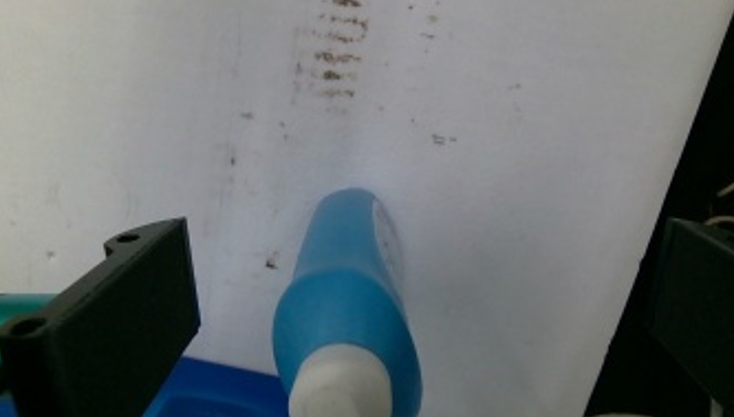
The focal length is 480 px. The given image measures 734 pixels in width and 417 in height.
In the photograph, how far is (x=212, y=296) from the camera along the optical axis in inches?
13.52

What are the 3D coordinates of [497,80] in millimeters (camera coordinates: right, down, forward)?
(83, -82, 307)

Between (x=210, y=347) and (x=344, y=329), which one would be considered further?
(x=210, y=347)

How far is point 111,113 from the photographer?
31.6cm

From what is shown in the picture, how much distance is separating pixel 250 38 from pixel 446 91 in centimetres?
12.8

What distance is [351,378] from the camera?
0.478 ft

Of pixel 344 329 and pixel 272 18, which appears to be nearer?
pixel 344 329

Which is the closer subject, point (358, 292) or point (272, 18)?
point (358, 292)

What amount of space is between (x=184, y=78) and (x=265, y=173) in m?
0.08

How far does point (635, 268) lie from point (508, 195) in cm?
10.8

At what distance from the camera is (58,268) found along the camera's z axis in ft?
1.12

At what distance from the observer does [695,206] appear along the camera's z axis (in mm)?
409

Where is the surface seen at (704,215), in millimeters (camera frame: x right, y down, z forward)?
(297, 6, 411)

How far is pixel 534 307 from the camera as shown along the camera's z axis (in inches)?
13.40

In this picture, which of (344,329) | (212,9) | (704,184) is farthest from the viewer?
(704,184)

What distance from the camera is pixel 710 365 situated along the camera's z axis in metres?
0.08

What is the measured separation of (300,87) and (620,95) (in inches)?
8.14

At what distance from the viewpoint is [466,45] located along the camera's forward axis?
30.3 centimetres

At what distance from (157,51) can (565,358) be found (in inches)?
13.88

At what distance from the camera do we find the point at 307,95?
0.31 meters

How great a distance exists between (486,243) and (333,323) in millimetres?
192

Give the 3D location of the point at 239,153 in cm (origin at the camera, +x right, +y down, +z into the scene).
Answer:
(-8.4, -3.6, 32.1)

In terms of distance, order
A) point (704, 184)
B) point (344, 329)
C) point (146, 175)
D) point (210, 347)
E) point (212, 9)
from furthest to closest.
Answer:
point (704, 184) > point (210, 347) > point (146, 175) > point (212, 9) > point (344, 329)
